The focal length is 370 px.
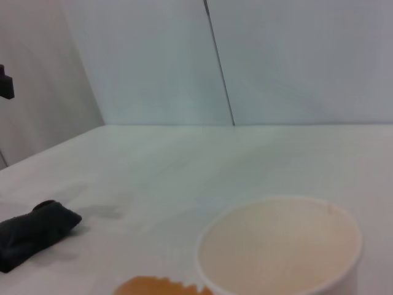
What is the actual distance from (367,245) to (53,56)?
118.4 centimetres

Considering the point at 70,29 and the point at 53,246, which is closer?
the point at 53,246

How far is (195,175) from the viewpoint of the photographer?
0.46 meters

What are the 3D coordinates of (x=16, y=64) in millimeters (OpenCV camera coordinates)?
(-687, -315, 1403)

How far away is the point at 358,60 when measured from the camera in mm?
441

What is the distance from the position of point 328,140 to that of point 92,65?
54.4cm

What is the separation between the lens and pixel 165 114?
71.0 centimetres

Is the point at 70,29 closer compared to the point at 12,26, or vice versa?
the point at 70,29

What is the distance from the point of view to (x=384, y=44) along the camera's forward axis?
1.367 feet

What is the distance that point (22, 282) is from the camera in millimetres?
333

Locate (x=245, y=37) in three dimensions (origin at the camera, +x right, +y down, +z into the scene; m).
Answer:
(0.063, -0.156, 0.527)

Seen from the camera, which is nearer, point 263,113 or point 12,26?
point 263,113

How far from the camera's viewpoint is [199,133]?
62.7cm

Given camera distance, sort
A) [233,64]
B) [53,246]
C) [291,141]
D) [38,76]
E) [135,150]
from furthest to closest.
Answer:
1. [38,76]
2. [135,150]
3. [233,64]
4. [291,141]
5. [53,246]

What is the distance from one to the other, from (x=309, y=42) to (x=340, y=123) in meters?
0.11

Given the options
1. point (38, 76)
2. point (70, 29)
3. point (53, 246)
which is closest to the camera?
point (53, 246)

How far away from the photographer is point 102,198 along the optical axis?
471mm

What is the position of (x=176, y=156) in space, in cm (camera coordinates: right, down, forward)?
(-3.4, 1.2, 54.7)

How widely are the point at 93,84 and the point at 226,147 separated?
16.82 inches

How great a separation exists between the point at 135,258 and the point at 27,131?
145.4 cm

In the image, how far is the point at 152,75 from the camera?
68.7 centimetres

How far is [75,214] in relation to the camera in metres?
0.39

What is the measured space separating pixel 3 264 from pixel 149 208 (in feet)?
0.48
